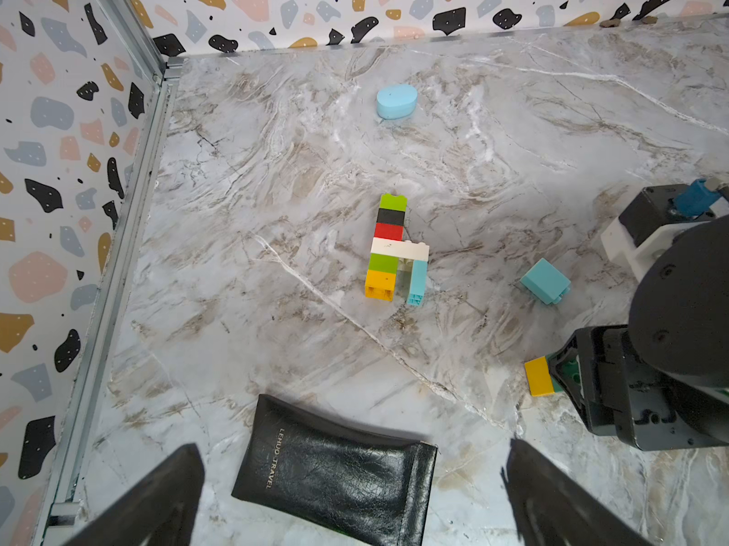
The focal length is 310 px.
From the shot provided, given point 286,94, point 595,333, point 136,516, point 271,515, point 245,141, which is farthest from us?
point 286,94

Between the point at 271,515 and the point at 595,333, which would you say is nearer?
the point at 595,333

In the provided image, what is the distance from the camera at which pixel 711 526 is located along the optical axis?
275mm

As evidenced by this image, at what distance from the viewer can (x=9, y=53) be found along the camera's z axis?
32.9 centimetres

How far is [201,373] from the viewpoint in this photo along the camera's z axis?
32.6cm

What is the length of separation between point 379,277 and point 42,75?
0.463 metres

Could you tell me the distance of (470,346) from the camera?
33.7 centimetres

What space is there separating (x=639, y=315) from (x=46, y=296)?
532 millimetres

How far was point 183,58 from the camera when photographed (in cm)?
53.5

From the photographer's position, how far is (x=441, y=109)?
476 millimetres

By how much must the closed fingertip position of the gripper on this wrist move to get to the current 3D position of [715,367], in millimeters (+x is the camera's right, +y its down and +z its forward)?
(112, -26, 5)

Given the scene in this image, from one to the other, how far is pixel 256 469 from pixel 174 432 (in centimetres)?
10.1

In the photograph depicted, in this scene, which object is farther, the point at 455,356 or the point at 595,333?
the point at 455,356

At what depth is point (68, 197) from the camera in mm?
383

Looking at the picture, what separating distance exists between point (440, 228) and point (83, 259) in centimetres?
47.2

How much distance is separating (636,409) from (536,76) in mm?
497

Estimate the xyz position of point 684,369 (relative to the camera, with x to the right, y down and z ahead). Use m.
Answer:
(0.108, 0.031, 0.106)

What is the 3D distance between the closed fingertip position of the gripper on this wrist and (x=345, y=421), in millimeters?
232

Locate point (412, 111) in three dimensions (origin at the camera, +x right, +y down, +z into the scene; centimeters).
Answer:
(7.0, -22.2, 46.3)

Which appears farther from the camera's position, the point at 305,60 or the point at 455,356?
the point at 305,60

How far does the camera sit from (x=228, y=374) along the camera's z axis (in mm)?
326

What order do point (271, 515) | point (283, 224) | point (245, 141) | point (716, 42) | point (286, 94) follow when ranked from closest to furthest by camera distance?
point (271, 515) → point (283, 224) → point (245, 141) → point (286, 94) → point (716, 42)

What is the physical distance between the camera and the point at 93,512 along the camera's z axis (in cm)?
27.6

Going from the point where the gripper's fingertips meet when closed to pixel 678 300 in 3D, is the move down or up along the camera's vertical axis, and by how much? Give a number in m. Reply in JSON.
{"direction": "up", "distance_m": 0.044}

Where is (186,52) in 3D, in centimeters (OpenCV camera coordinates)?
(-31.3, -36.2, 54.2)

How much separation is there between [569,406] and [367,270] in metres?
0.249

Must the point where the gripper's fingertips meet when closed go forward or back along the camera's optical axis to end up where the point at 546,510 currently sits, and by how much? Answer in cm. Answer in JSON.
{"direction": "back", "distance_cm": 2.0}
